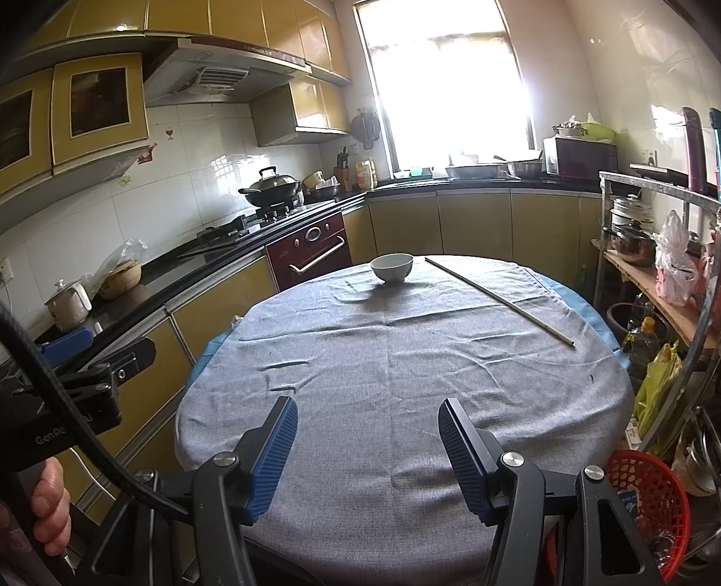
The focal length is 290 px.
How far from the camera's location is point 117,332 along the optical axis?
0.502 m

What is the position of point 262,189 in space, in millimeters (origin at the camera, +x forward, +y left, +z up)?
(1383, 497, 539)

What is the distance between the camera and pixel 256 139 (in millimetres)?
1639

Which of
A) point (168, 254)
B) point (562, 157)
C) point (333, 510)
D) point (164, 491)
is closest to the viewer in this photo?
point (164, 491)

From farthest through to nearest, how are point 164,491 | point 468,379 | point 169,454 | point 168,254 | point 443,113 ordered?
point 443,113
point 168,254
point 169,454
point 468,379
point 164,491

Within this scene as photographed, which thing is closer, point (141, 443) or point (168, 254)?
point (141, 443)

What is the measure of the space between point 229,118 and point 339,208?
0.928 meters

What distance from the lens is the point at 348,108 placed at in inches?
80.53

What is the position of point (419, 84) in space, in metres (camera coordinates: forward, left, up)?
(1.841, -0.446, 1.650)

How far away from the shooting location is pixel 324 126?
1800 millimetres

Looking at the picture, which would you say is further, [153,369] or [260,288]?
[260,288]

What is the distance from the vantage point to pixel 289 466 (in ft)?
1.033

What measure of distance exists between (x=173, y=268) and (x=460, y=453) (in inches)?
42.27

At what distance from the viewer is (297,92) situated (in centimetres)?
147.8

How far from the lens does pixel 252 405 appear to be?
435mm

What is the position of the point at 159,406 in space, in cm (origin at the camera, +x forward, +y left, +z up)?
(59.1, 52.6, -27.8)

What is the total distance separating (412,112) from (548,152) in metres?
1.072

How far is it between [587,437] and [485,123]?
2260 mm

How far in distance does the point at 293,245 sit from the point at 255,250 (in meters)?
0.203

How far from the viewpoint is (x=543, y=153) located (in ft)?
5.066

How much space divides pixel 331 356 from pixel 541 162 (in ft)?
6.105

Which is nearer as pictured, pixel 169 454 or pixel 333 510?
pixel 333 510

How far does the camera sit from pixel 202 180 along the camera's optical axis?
1.306m
